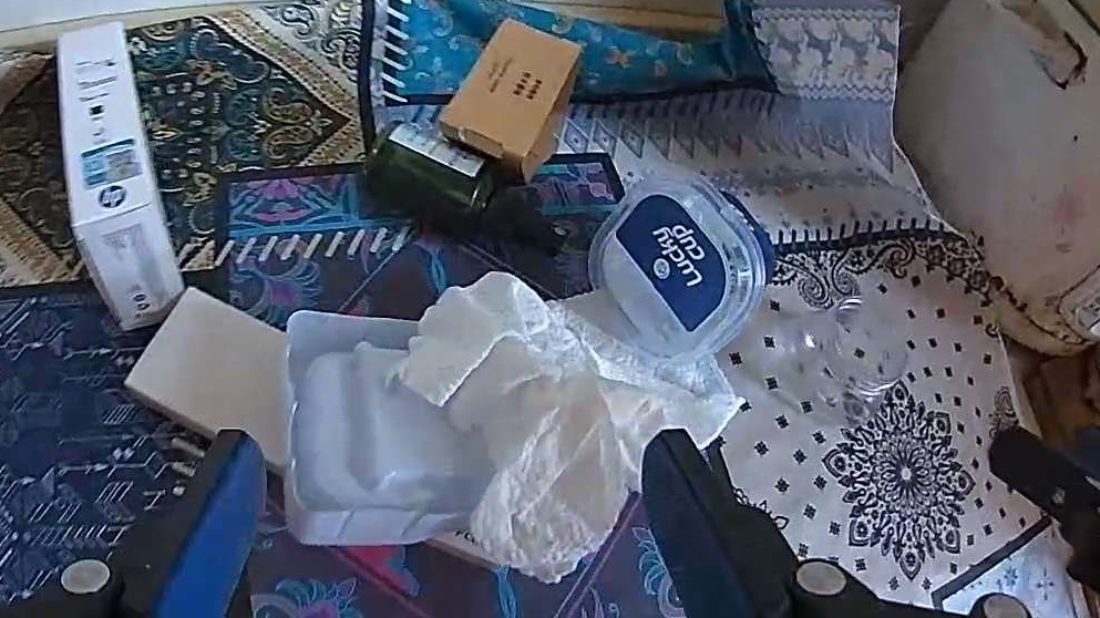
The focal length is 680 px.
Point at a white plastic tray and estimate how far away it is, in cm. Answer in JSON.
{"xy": [360, 442], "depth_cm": 19.8}
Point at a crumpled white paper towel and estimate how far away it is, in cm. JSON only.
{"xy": [543, 409], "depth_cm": 19.6}
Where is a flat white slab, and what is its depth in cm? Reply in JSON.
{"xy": [211, 376], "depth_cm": 24.0}
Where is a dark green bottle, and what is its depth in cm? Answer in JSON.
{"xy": [432, 171], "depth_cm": 28.3}
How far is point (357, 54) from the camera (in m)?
0.34
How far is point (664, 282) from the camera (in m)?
0.27
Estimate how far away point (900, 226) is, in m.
0.32
